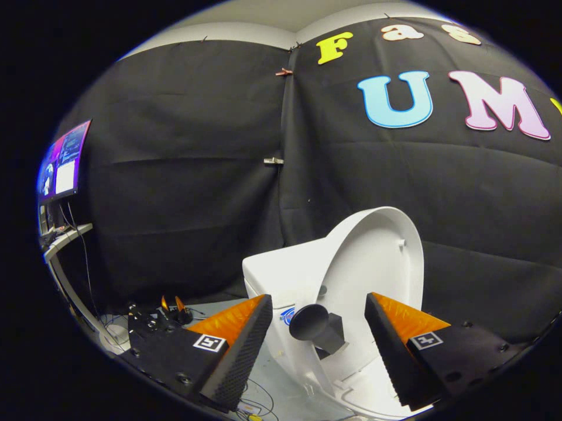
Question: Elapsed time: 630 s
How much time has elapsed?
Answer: 630 seconds

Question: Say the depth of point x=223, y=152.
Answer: About 95.2 centimetres

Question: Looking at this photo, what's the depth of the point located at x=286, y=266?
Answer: About 25.5 centimetres

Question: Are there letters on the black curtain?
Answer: Yes, there are colourful letters on the curtain.

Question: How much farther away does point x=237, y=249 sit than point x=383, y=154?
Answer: About 40.7 centimetres

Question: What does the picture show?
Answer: A fisheye view of a black gripper with orange pads reaching toward a dark cup-like object in front of a curved white container, with black curtains behind.

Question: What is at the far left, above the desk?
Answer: It's a lit screen.

